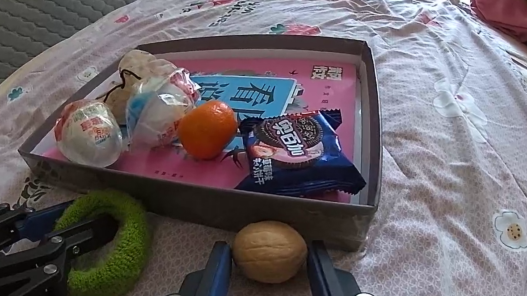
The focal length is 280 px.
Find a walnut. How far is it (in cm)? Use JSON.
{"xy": [269, 245], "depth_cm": 11.1}
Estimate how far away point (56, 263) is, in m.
0.093
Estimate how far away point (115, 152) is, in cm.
17.7
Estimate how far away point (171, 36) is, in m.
0.393
